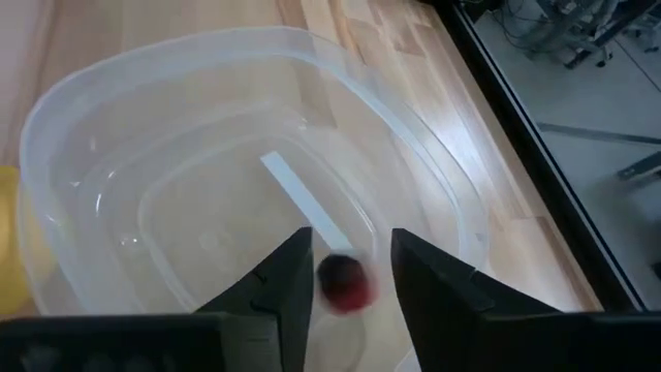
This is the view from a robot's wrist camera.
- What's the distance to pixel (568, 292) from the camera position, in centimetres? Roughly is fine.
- 24 cm
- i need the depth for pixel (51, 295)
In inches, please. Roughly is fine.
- 5 in
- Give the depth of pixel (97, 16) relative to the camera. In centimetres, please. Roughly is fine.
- 20 cm
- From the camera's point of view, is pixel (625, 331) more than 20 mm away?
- Yep
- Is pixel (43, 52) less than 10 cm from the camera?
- Nope
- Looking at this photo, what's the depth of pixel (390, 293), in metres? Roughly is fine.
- 0.18 m
